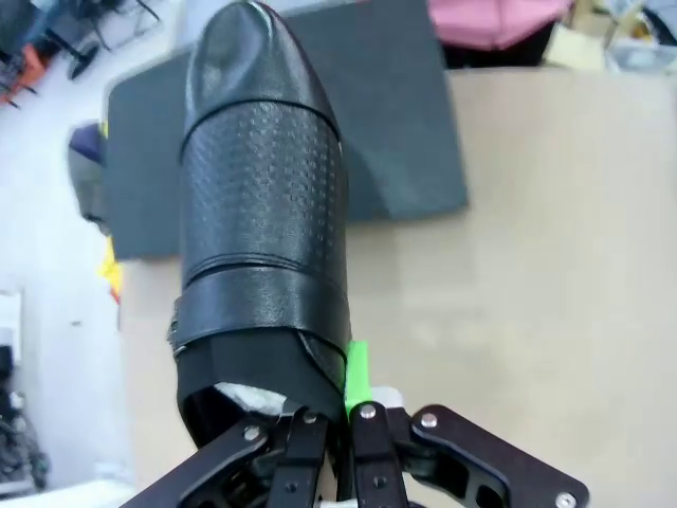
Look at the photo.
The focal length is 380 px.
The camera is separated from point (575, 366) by 349 millimetres.
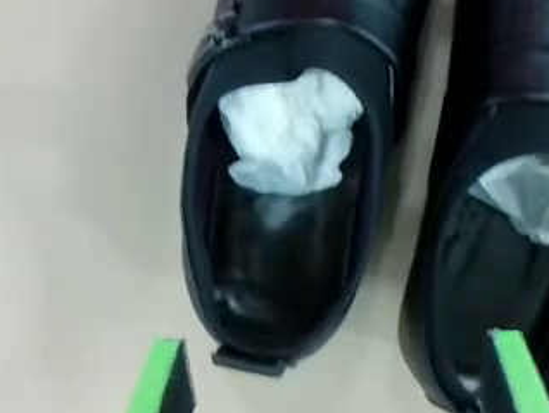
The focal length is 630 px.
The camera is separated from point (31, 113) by 306 millimetres.
